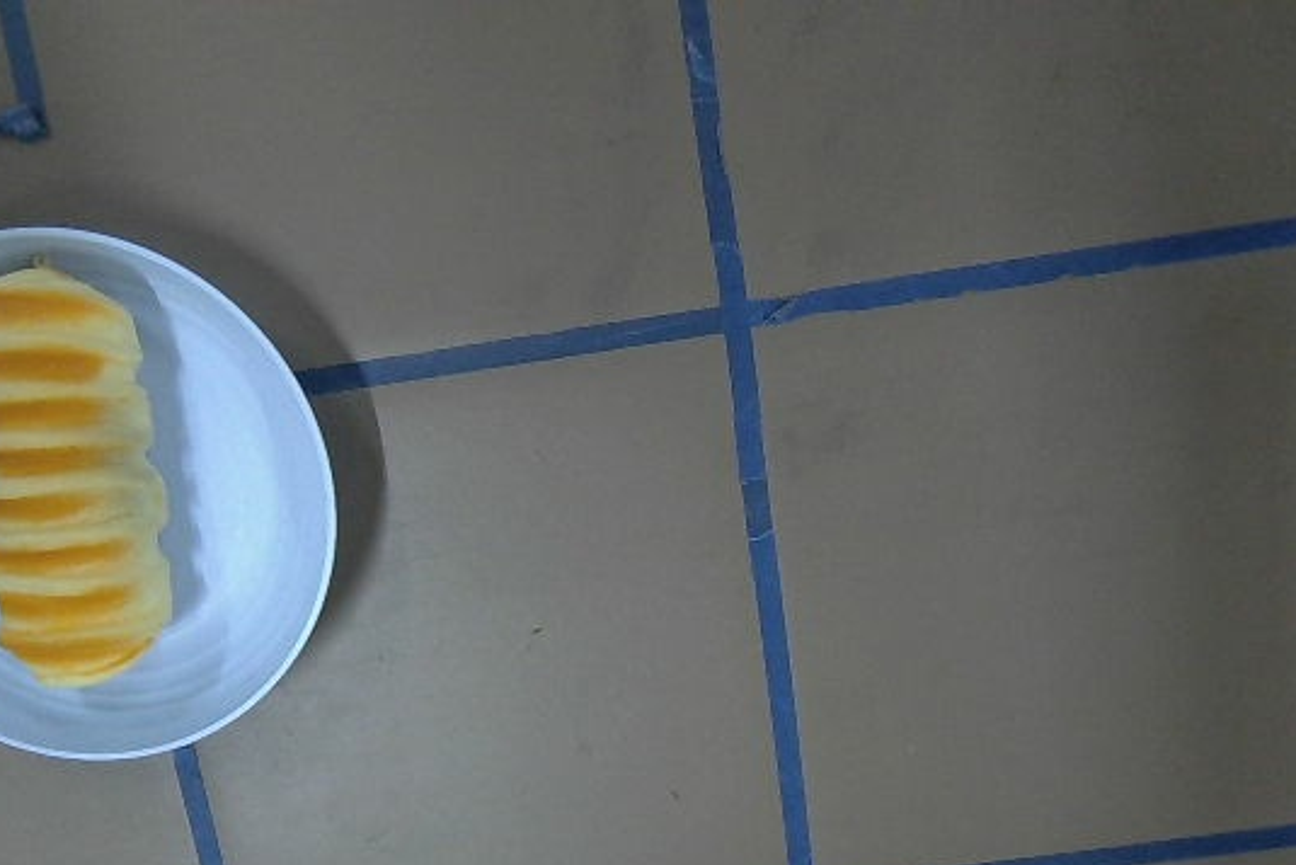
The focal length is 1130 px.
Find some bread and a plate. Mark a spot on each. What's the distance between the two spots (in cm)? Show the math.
Bread: at (59, 422), depth ≈ 39.4 cm
Plate: at (248, 539), depth ≈ 44.4 cm
Gap across the image ≈ 6.3 cm
Depth gap = 44.4 - 39.4 = 5.0 cm
Straight-line distance = √(gap across the image² + depth gap²) = √(6.3² + 5.0²) = 8.0 cm
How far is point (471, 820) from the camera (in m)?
0.47
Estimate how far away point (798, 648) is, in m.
0.45
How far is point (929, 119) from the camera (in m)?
0.41
